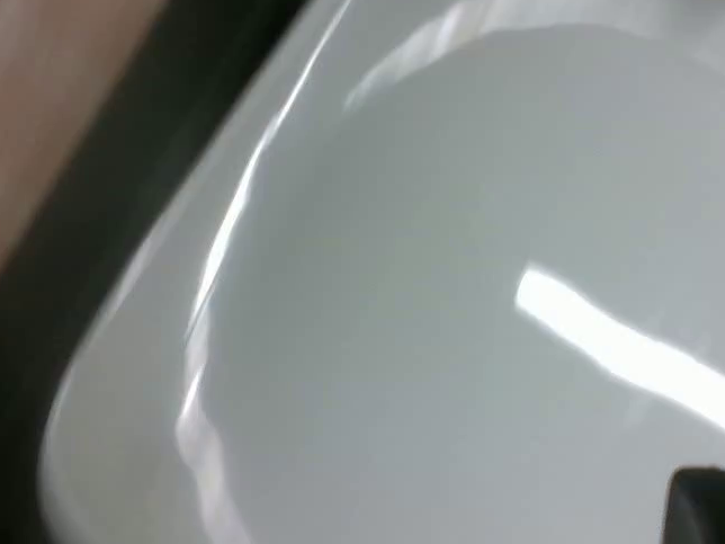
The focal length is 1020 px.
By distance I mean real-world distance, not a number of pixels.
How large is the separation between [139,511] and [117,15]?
0.469 feet

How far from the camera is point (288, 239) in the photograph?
0.973 feet

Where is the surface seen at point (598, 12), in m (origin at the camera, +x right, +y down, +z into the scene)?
(0.068, -0.075, 0.293)

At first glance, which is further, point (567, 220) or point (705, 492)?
point (567, 220)

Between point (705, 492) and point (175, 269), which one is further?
point (175, 269)

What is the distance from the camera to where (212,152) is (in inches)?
11.61

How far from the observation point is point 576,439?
0.29 m

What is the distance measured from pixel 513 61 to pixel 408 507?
5.18 inches

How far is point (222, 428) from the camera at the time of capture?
29.3 centimetres

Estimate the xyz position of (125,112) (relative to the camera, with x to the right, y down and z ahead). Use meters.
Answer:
(-0.064, -0.043, 0.280)

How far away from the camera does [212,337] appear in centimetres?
29.5

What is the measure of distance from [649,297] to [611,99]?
58 millimetres

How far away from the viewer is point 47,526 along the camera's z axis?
294 mm

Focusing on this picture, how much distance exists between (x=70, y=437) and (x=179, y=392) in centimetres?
3.3

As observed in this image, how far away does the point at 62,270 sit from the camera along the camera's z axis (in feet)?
0.91

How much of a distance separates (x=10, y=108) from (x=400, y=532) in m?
0.17

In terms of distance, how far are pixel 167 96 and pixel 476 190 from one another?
0.09 meters

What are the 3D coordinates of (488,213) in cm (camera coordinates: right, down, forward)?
(3.6, -1.7, 29.3)

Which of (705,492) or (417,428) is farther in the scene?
(417,428)

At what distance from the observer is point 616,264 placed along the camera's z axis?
289mm

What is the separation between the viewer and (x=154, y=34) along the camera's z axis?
0.28 m
